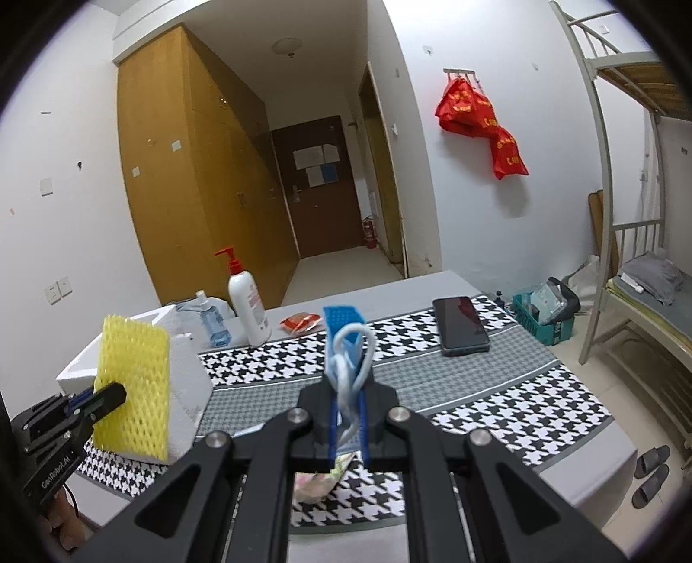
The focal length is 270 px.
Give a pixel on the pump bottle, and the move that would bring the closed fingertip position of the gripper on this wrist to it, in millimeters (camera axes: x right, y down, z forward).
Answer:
[247, 303], offset (-186, -21, 341)

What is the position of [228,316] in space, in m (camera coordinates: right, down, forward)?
(-0.722, 0.134, 1.503)

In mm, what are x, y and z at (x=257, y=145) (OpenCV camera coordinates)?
(-1029, -1726, 2594)

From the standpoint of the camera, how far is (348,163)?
3.565m

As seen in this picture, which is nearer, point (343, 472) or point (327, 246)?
point (343, 472)

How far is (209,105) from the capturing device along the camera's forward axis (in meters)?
1.382

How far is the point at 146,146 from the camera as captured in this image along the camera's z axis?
111.6 centimetres

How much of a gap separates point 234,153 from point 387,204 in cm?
167.1

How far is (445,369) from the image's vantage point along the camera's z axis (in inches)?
13.51

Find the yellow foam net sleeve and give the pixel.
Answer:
[133, 385]

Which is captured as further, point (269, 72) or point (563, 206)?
point (269, 72)

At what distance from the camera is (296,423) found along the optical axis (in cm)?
7.1

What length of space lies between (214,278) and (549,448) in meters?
1.705

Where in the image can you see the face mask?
(347, 347)

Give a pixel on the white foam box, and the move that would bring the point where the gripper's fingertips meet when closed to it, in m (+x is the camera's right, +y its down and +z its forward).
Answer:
[186, 381], offset (-0.235, 0.090, 0.192)

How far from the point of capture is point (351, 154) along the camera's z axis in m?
3.509

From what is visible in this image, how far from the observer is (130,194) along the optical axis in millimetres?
1227

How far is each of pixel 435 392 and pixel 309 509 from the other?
20.7cm

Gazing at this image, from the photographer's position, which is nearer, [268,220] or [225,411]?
[225,411]

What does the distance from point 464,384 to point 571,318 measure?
1.440 metres

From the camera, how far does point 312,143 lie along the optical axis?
341.9 cm
